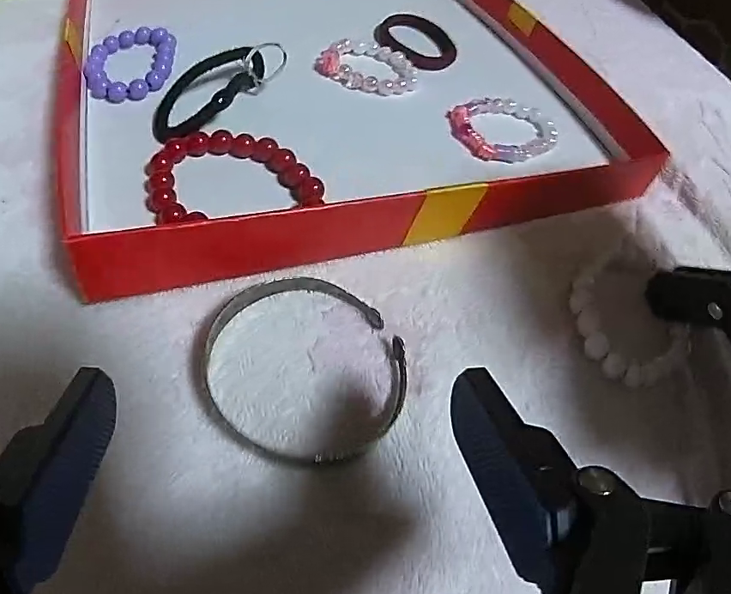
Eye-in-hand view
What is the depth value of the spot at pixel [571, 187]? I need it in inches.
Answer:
8.1 inches
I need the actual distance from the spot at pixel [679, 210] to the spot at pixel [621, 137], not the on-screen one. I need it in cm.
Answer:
5.2 centimetres
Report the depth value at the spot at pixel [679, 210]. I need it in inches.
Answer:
9.9 inches
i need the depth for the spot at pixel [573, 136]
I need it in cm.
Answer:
26.1 centimetres
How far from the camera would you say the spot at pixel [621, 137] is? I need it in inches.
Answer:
9.9 inches
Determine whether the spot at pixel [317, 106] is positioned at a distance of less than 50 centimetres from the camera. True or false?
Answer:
true
